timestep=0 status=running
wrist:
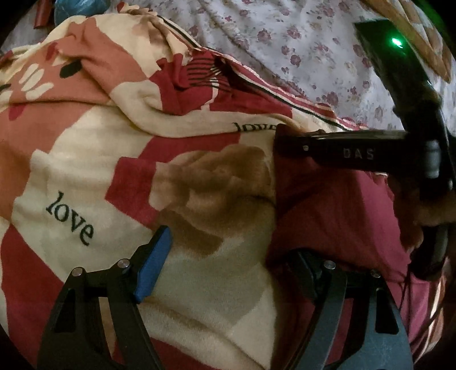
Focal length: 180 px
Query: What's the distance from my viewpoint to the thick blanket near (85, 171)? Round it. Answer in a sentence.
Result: I'd say 11 cm.
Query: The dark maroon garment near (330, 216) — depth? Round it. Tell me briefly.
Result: Maybe 10 cm.
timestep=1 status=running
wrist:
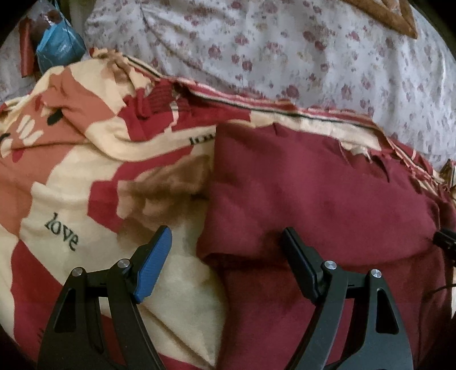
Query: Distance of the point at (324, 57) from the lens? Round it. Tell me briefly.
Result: 22 cm, roughly.
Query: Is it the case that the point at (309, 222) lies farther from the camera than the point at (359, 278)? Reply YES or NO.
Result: YES
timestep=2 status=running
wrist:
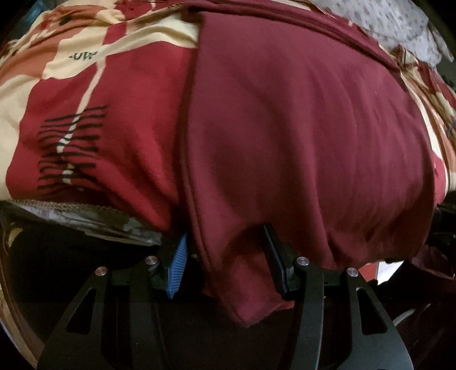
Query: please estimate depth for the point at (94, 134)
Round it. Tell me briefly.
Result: Looks like 10 cm.
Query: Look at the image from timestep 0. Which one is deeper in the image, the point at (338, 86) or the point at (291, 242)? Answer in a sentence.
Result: I think the point at (338, 86).
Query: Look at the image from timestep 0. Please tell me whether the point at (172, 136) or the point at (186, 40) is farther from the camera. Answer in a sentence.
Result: The more distant is the point at (186, 40).
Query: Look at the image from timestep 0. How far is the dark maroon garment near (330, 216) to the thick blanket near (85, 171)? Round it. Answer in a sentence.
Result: It's about 18 cm.
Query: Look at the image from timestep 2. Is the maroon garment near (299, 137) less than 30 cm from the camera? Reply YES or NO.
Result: YES
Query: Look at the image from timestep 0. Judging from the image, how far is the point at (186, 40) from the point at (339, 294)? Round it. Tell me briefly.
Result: Roughly 38 cm.
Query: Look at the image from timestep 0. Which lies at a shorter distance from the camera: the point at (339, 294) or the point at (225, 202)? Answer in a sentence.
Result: I'd say the point at (339, 294).
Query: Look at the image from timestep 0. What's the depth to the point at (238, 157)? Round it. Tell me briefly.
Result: Approximately 16 cm.
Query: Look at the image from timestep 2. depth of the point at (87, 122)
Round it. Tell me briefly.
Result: Looks like 10 cm.
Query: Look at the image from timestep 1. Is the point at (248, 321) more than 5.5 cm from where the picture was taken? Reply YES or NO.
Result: YES
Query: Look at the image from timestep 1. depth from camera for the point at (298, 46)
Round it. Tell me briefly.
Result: 23 cm, roughly.
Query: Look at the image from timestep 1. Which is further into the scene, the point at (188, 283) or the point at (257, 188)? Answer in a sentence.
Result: My answer is the point at (257, 188).
